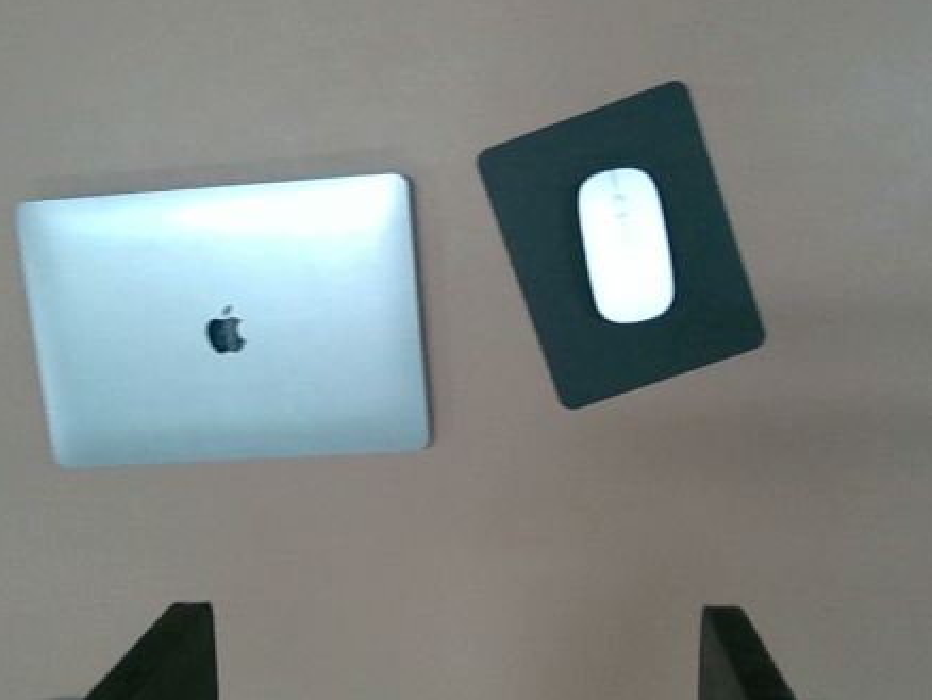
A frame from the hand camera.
- If the white mouse were pushed directly away from the laptop, would it move to the left or right in the image?
- Right.
- Which way, left or right in the image, would the white mouse be shoved if the laptop were pushed straight into it?
- Right.
- Which would you need a smaller bag to carry, the laptop or the white mouse?
- The white mouse.
